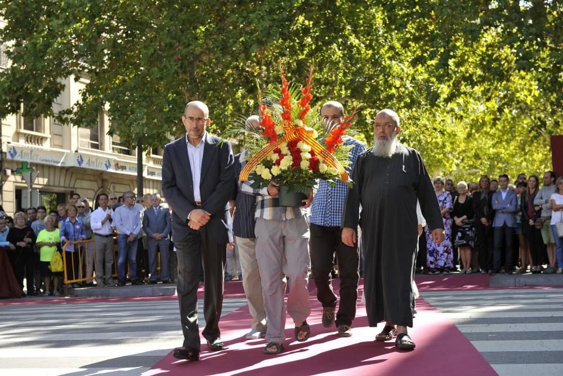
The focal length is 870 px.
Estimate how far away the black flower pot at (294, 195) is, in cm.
776.6
